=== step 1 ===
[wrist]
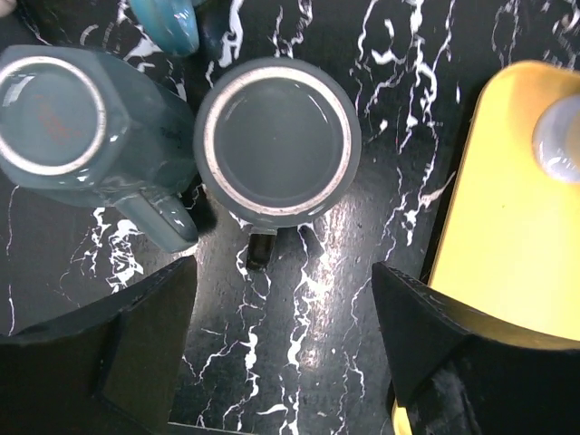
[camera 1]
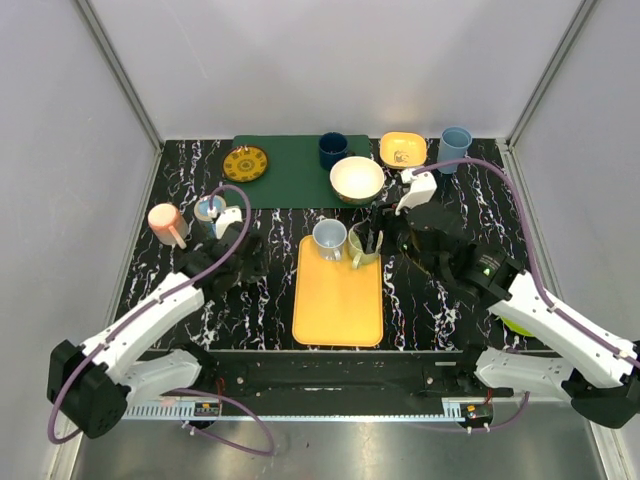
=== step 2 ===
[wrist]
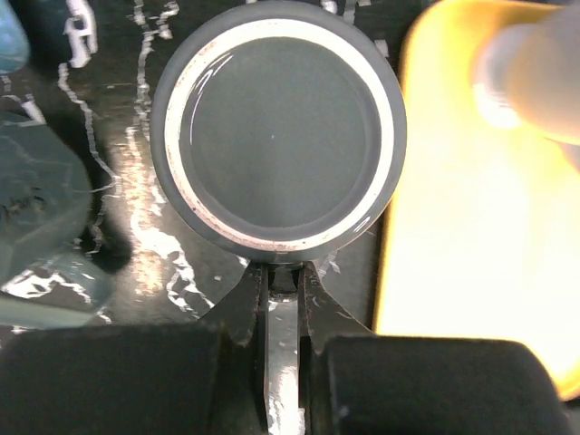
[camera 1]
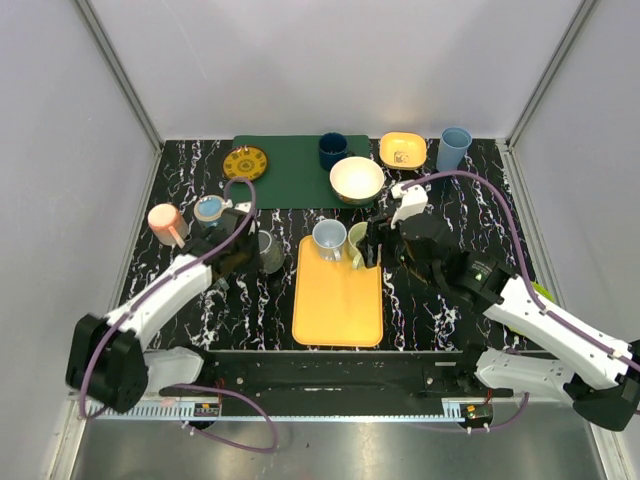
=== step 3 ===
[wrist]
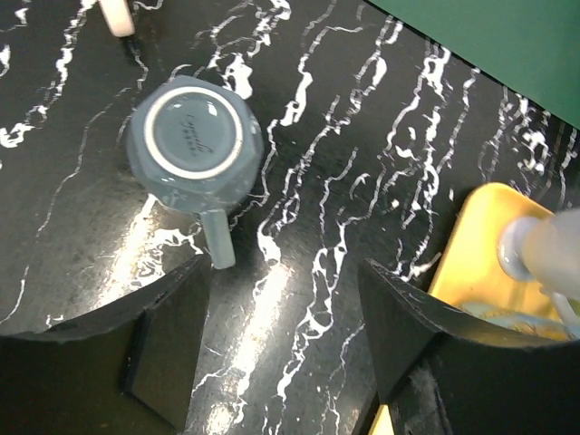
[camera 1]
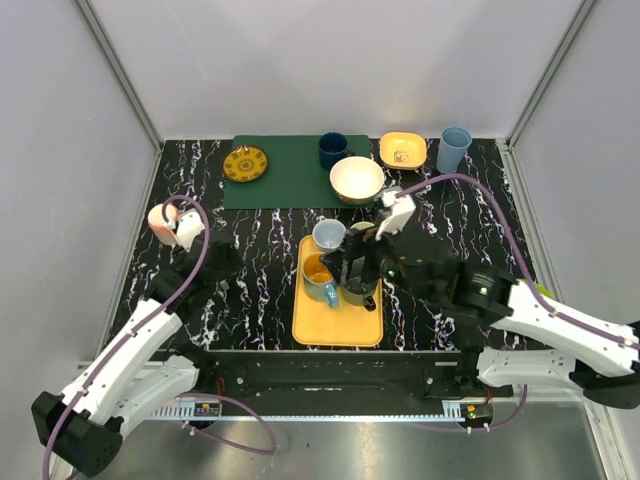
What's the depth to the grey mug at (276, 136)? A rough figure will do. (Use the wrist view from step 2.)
around 11 centimetres
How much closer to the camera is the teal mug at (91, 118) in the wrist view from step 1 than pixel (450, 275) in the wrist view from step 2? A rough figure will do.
13 centimetres
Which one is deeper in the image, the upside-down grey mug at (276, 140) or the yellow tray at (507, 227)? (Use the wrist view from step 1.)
the yellow tray
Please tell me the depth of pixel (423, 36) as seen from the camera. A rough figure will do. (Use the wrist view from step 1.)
around 25 centimetres
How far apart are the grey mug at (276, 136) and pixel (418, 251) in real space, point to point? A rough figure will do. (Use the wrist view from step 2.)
around 18 centimetres
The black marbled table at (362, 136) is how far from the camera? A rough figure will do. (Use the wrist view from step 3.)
around 31 centimetres
